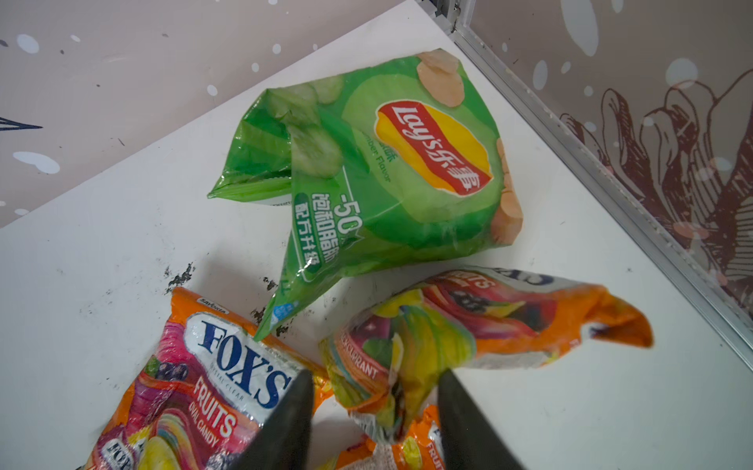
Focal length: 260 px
1. If this photo were mirrored left-to-right, would the green packet @ (377, 144) appear on the right or left of the multicoloured packet @ (200, 400)?
left
2. Would the multicoloured packet @ (200, 400) have to move rightward in the image to sit directly above or below the green packet @ (377, 144)?
yes
3. When a scanner sweeps this picture from top to bottom, does it reach the green packet @ (377, 144) earlier than the multicoloured packet @ (200, 400)?
yes
